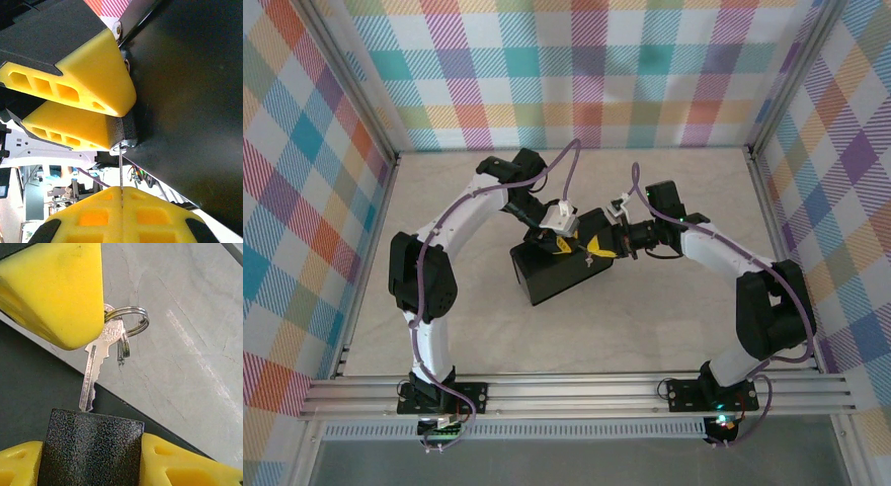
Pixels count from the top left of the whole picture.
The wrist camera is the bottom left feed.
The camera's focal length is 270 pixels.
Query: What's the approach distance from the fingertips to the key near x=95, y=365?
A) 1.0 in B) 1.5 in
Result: A)
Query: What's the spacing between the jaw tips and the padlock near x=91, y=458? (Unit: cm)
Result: 1.0 cm
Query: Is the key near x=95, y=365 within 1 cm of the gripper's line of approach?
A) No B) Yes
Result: A)
